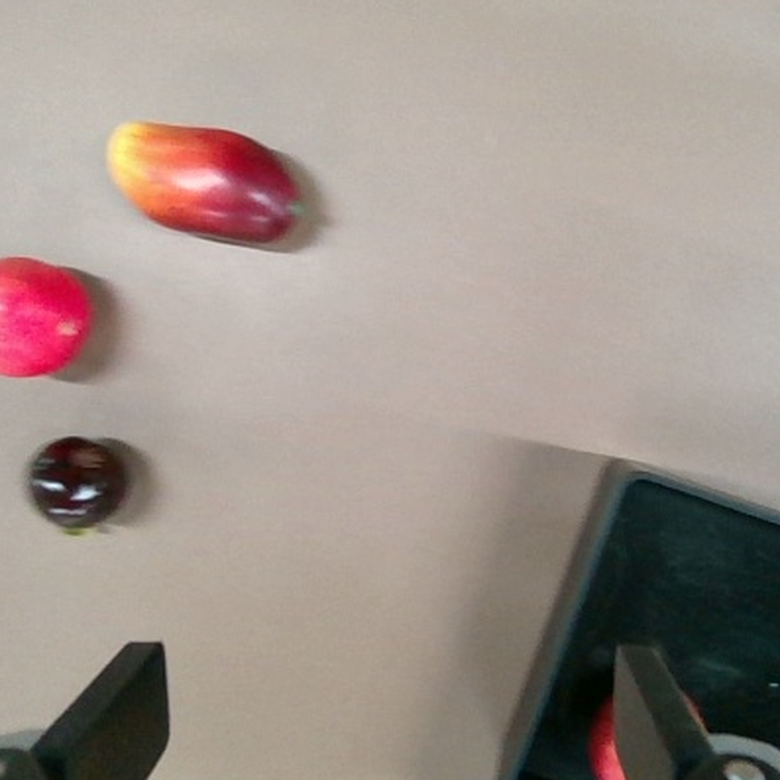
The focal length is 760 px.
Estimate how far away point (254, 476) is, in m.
0.514
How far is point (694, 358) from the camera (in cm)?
47.9
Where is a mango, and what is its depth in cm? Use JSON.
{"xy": [203, 181], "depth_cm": 44.1}
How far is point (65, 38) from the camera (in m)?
0.499
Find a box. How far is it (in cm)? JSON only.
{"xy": [578, 665], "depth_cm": 50.5}
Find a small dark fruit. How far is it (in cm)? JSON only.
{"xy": [75, 482], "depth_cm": 47.4}
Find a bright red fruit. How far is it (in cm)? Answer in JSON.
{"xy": [16, 317], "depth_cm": 45.2}
